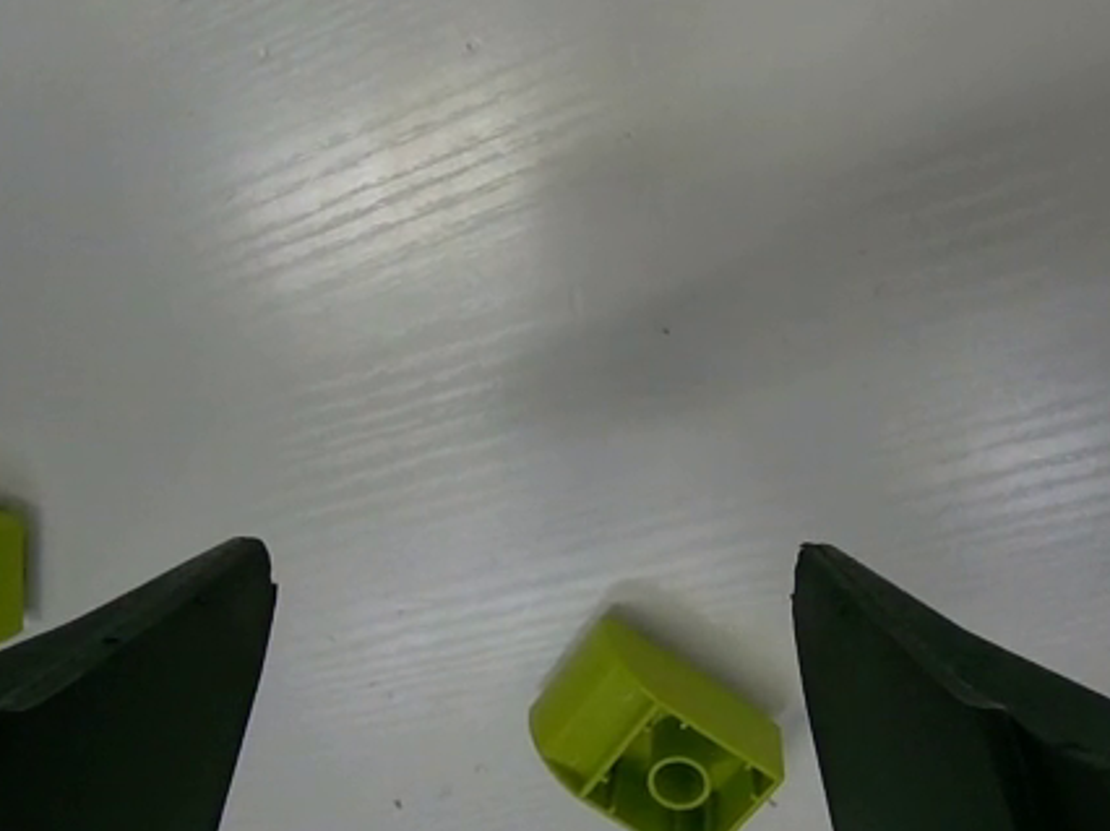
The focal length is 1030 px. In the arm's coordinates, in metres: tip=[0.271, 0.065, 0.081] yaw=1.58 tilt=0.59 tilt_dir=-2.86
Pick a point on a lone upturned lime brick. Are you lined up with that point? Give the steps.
Lone upturned lime brick: pixel (655, 738)
Going straight down, the gripper lands at: (601, 427)
Error right in the picture ≈ 0.014 m
Error up in the picture ≈ -0.067 m
Picture right, in the arm's axes = (cos(yaw), sin(yaw)) = (cos(1.58), sin(1.58)) = (-0.009, 1.000)
Picture up, in the arm's axes = (-sin(yaw), cos(yaw)) = (-1.000, -0.009)
Move = error right × picture right + error up × picture up = 0.014 × (-0.009, 1.000) + (-0.067) × (-1.000, -0.009) = (0.067, 0.015) m
New position = tip + move = (0.271, 0.065) + (0.067, 0.015) = (0.338, 0.080) m
Distance to move = √(0.067² + 0.015²) = 0.069 m
Lined up (within 0.02 m)? 0.069 ≥ 0.02, so no
